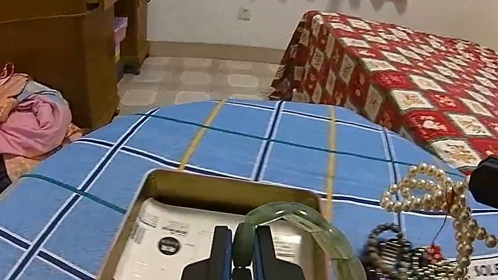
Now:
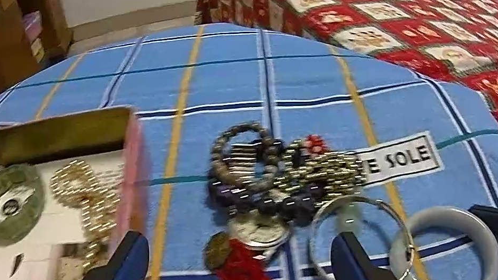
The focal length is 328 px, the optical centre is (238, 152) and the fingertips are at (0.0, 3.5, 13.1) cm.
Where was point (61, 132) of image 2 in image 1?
[231, 190]
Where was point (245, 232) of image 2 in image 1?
out of view
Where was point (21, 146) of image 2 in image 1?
[181, 187]
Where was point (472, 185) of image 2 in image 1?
out of view
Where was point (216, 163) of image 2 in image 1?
[374, 255]
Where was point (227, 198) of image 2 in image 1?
out of view
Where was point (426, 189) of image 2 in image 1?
out of view
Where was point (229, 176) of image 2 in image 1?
[386, 269]
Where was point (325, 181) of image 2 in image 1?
out of view
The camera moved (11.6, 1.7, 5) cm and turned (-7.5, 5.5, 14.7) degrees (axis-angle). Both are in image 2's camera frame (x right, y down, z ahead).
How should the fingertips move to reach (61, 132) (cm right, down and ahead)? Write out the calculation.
Same point in image 1: (231, 190)
Lens distortion: too large to triangulate
Depth by eye ≈ 23.0 cm
Right of the camera ≈ -14.0 cm
Down from the camera ≈ -1.6 cm
From the fingertips = (right, down, depth) - fingertips = (-14.0, -1.6, 23.0) - (0.0, 3.5, 13.1) = (-14.0, -5.1, 9.9) cm
Between the fingers? no
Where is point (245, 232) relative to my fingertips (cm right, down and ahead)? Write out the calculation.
Same point in image 1: out of view, so can't triangulate
Depth by eye ≈ 18.4 cm
Right of the camera = (x - centre x) × depth / focal length = (245 - 238) × 18.4 / 328 = 0.4 cm
Down from the camera = (y - centre y) × depth / focal length = (232 - 152) × 18.4 / 328 = 4.5 cm
From the fingertips = (right, down, depth) - fingertips = (0.4, 4.5, 18.4) - (0.0, 3.5, 13.1) = (0.4, 1.0, 5.3) cm
Between the fingers? no
